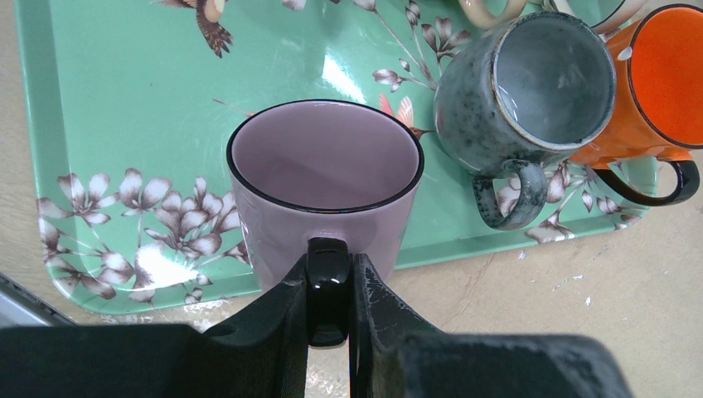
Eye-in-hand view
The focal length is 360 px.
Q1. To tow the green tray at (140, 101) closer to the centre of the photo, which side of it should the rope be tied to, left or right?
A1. right

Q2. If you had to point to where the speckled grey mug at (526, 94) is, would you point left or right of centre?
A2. right

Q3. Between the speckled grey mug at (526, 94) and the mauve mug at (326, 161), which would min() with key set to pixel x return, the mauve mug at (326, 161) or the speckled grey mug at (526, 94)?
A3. the mauve mug

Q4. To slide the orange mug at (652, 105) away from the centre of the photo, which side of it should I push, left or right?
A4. left

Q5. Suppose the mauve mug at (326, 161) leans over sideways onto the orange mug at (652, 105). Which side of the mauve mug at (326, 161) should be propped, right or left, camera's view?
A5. right

